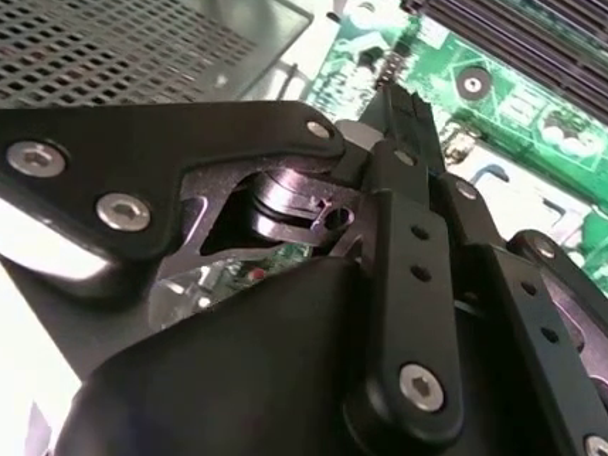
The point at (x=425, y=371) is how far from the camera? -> Roughly 7 cm
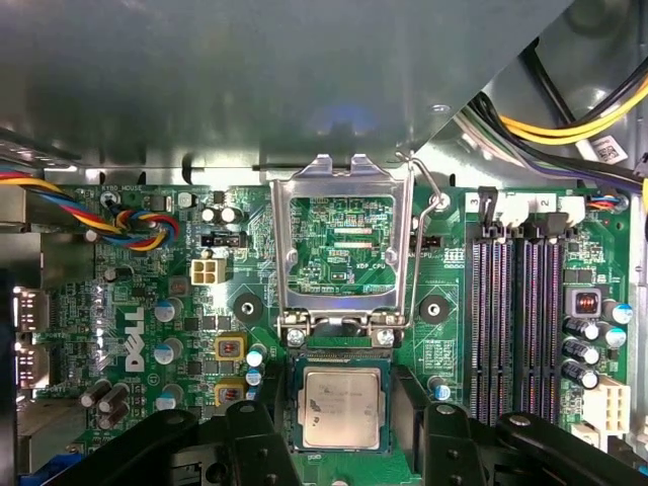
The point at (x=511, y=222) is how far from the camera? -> Roughly 15 cm
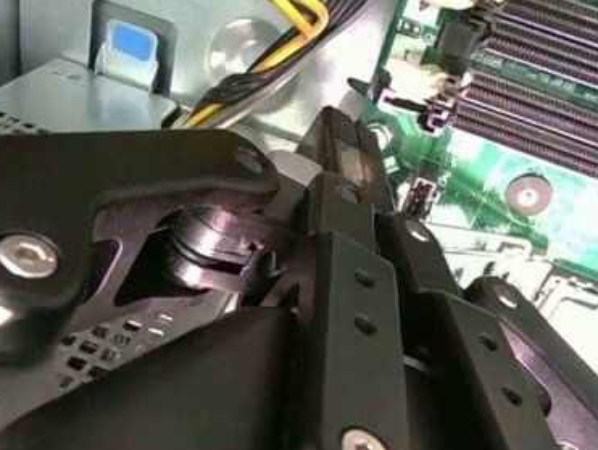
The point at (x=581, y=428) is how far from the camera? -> Roughly 11 cm
